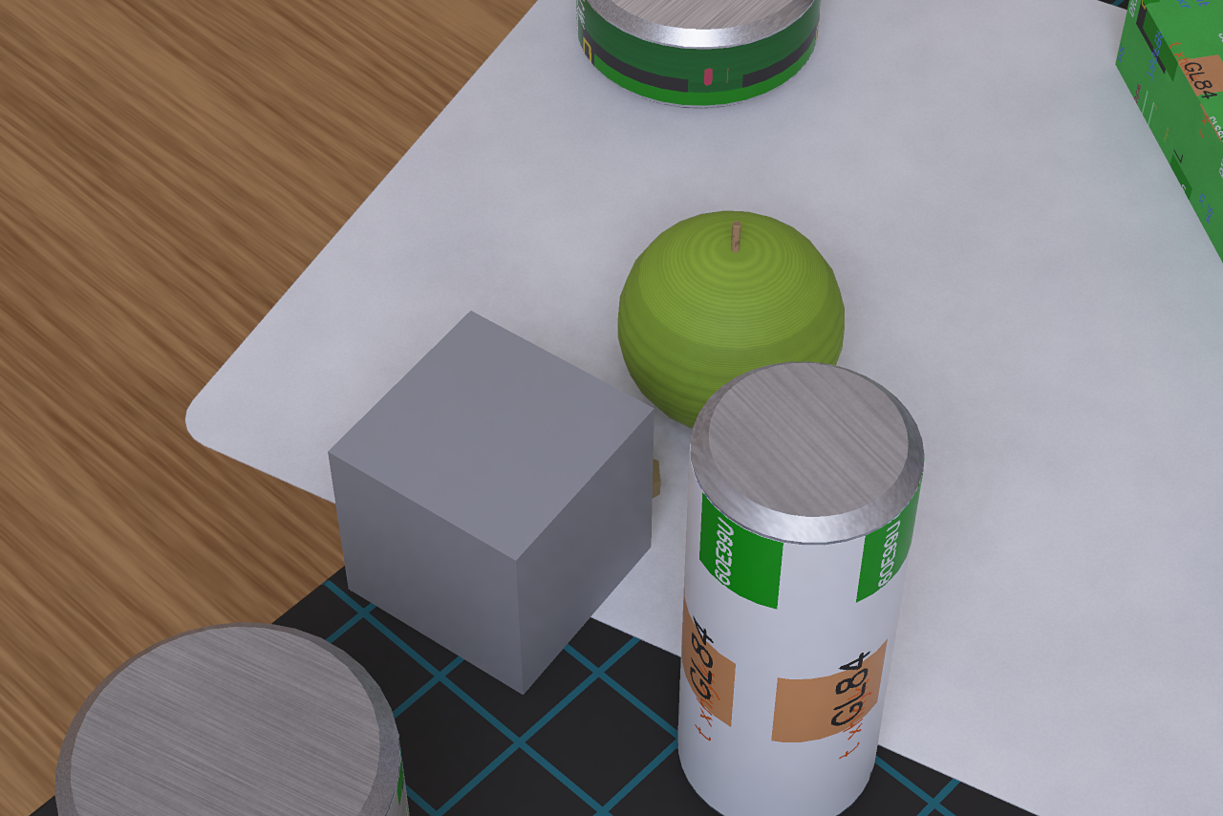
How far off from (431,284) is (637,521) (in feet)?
0.426

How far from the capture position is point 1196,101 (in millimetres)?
732

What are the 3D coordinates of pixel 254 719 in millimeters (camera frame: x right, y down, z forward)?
(-77, 68, 493)

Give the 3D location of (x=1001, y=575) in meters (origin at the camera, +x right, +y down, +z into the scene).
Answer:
(0.112, 0.048, 0.653)

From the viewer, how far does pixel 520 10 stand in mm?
1991

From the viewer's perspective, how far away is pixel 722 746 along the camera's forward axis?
573 mm

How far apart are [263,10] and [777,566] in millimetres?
1570

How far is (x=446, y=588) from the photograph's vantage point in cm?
61.2

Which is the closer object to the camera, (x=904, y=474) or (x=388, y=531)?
(x=904, y=474)

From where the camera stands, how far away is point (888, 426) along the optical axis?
0.515 metres

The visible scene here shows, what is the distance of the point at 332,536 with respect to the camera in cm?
161.9

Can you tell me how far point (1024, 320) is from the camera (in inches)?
28.23

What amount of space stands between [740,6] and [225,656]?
1.133 feet

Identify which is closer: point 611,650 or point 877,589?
point 877,589

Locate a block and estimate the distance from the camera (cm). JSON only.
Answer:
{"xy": [495, 499], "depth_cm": 59.2}

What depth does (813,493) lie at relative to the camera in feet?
1.647

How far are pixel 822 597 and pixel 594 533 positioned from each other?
115 mm
